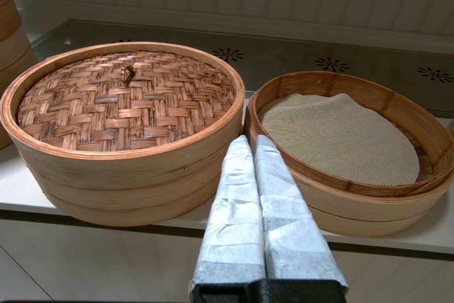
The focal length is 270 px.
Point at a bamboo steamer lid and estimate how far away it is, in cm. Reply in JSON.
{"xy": [125, 101], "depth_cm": 29.8}
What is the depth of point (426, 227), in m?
0.33
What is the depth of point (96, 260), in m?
0.40
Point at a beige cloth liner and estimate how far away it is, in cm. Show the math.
Position in the image: (336, 139)
Endpoints: (275, 100), (416, 179)
Apparent size = sqrt((416 - 275)**2 + (179 - 100)**2) = 162 px
Real size ~ 22.7 cm
Depth = focal length * real size / apparent size = 270 * 22.7 / 162 = 37.8 cm
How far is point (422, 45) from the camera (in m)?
0.77
